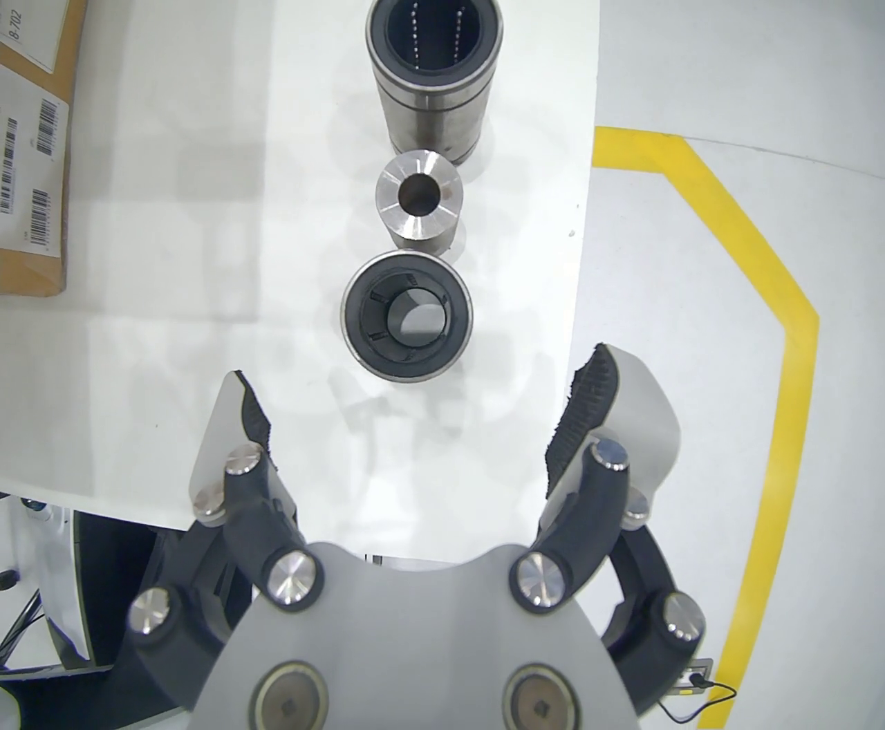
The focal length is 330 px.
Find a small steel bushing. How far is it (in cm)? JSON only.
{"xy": [418, 202], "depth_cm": 14.4}
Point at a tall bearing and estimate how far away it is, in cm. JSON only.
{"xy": [433, 75], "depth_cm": 11.7}
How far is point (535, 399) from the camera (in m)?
0.194
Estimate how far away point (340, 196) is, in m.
0.190
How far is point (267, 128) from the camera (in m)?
0.188
